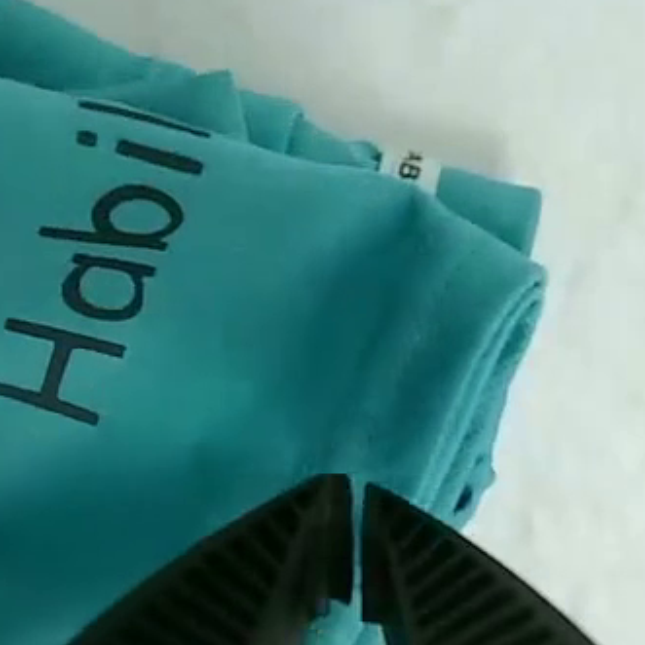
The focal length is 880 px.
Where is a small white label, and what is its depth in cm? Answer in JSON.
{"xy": [427, 174], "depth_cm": 15.3}
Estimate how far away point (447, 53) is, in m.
0.154
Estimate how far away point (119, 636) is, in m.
0.097
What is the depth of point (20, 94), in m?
0.133
